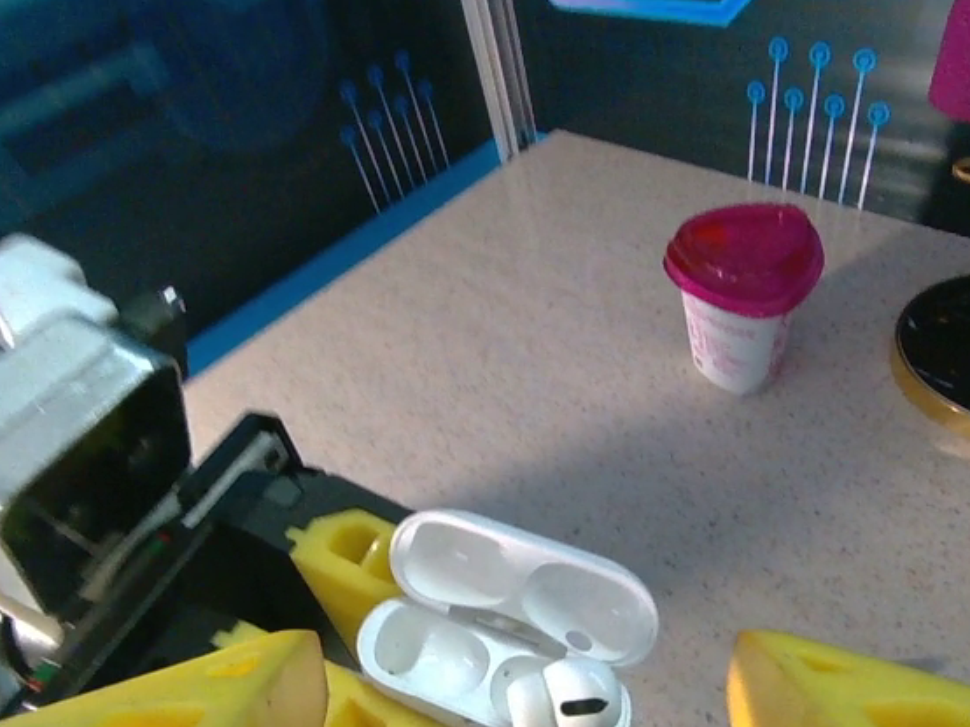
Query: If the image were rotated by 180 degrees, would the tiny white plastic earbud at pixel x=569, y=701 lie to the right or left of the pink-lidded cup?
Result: Right
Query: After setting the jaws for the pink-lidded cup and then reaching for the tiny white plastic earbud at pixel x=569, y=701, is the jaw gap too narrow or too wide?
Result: Too wide
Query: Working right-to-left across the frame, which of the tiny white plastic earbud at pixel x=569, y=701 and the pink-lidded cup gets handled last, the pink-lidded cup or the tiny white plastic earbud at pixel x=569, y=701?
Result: The tiny white plastic earbud
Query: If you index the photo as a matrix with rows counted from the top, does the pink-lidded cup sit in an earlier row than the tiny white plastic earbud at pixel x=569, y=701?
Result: Yes
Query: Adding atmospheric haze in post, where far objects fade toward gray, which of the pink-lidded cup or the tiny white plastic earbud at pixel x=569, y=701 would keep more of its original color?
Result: The tiny white plastic earbud
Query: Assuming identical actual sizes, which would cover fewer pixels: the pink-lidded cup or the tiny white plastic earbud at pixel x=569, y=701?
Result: The pink-lidded cup
